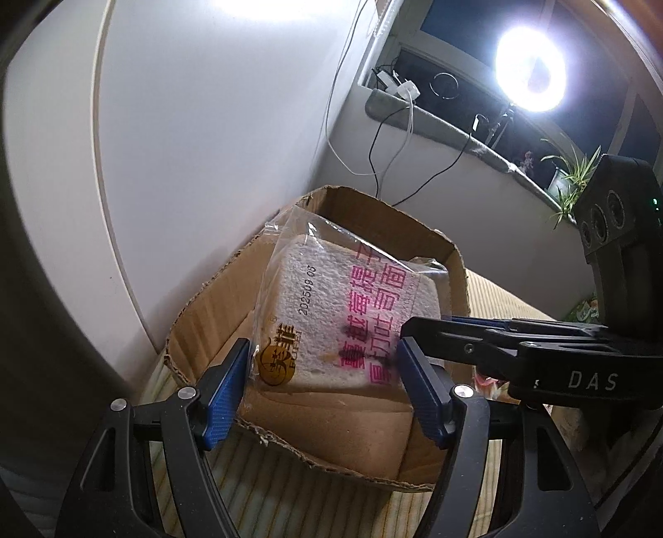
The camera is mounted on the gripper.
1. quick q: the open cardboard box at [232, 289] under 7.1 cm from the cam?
No
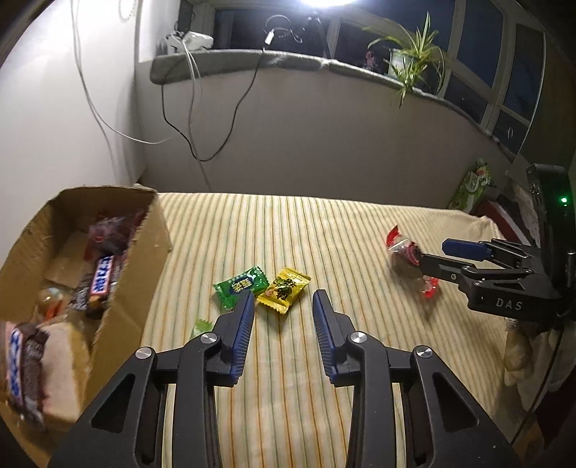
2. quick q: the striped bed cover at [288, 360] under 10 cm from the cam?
No
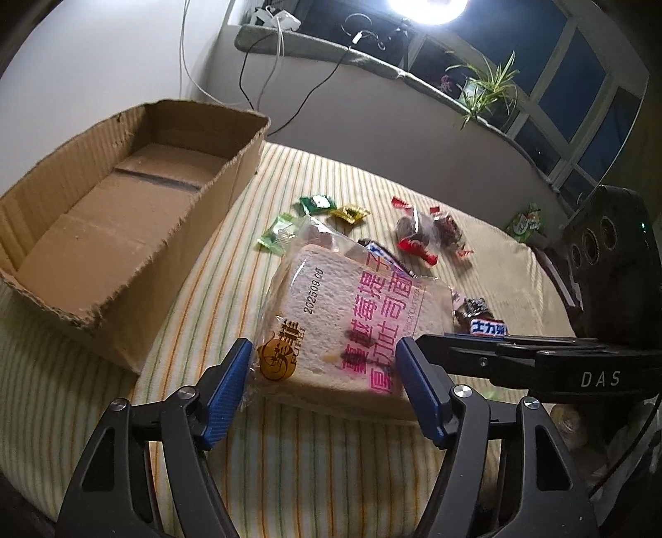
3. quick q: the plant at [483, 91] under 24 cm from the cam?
No
